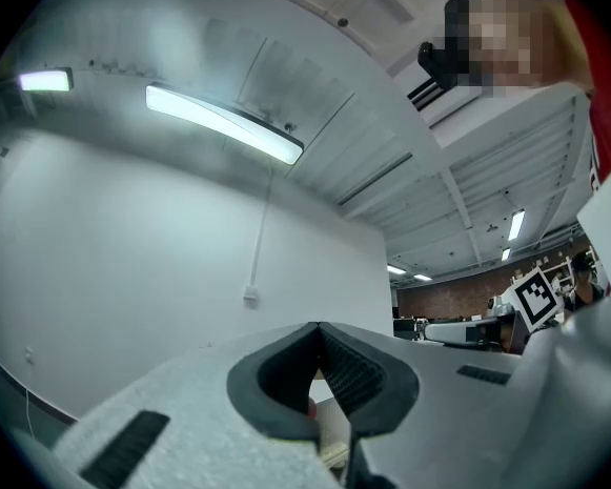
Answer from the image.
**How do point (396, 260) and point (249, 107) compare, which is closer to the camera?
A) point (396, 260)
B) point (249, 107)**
B

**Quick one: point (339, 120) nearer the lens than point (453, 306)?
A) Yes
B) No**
A

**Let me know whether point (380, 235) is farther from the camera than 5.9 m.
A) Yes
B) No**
B

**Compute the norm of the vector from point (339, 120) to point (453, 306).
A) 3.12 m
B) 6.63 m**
B

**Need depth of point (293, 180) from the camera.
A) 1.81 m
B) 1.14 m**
A

